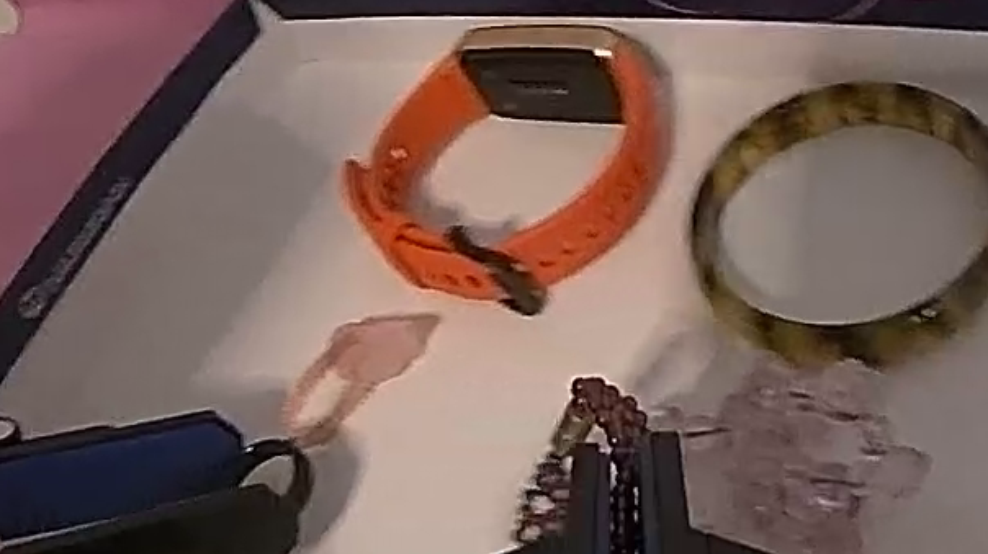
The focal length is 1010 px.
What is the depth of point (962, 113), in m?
0.179
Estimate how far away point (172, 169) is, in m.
0.259
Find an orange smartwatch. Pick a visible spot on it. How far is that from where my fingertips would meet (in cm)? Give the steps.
Where the fingertips would meet: pixel (623, 500), depth ≈ 12.9 cm
Orange smartwatch: pixel (504, 72), depth ≈ 22.4 cm
Ahead = object depth - fingertip depth = 22.4 - 12.9 = 9.5 cm
Right of the fingertips ≈ -2.6 cm
Down from the fingertips ≈ -7.1 cm
Total distance = √(ahead² + right² + down²) = √(9.5² + (-2.6)² + (-7.1)²) = 12.1 cm
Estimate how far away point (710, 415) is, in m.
0.165
